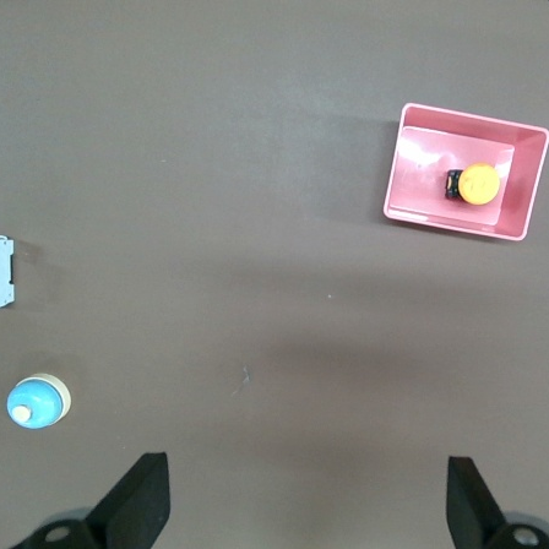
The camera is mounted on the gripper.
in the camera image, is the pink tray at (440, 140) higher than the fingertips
yes
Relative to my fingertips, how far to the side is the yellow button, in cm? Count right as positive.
+14.1
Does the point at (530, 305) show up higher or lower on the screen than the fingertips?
higher
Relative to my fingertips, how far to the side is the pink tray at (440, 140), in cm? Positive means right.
+12.0
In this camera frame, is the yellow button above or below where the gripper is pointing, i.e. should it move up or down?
up
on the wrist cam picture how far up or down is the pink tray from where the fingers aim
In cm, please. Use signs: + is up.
+18.7
